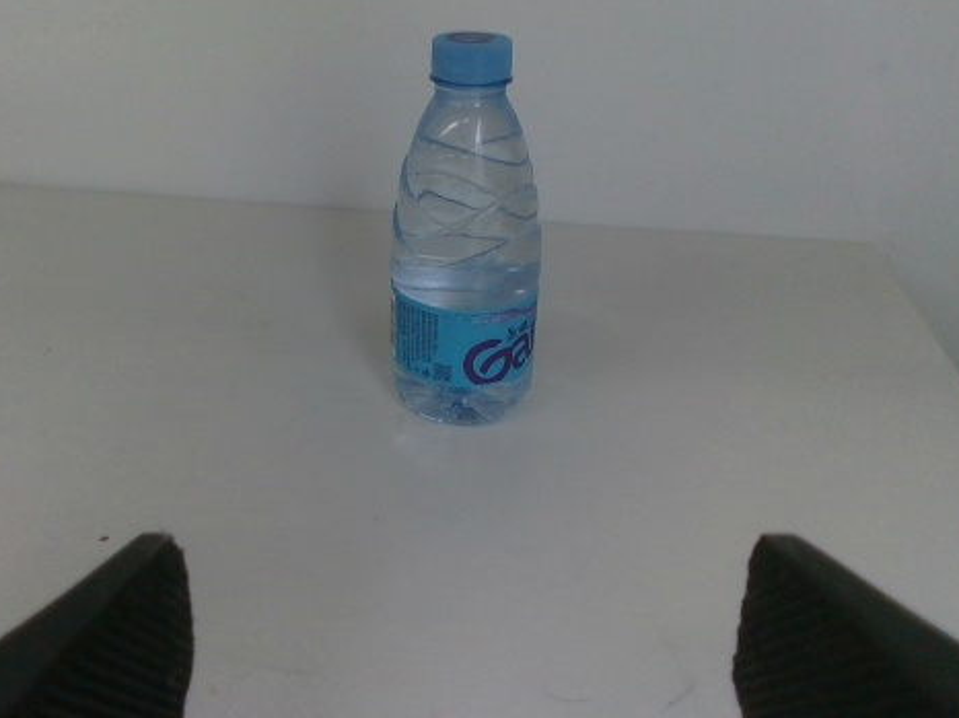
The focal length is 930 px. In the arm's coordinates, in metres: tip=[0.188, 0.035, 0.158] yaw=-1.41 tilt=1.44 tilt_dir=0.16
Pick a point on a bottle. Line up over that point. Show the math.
Bottle: at (466, 264)
Going straight down, the gripper lands: below the image
Error right in the image: about 0.010 m
Error up in the image: about 0.264 m
Image right, in the arm's axes = (cos(yaw), sin(yaw)) = (cos(-1.41), sin(-1.41)) = (0.160, -0.987)
Image up, in the arm's axes = (-sin(yaw), cos(yaw)) = (0.987, 0.160)
Move = error right * image right + error up * image up = 0.010 * (0.160, -0.987) + 0.264 * (0.987, 0.160) = (0.262, 0.032) m
Goal = tip + move = (0.188, 0.035) + (0.262, 0.032) = (0.450, 0.067) m
Distance to move = sqrt(0.262^2 + 0.032^2) = 0.264 m
Lined up already (within 0.02 m)? 0.264 >= 0.02, so no
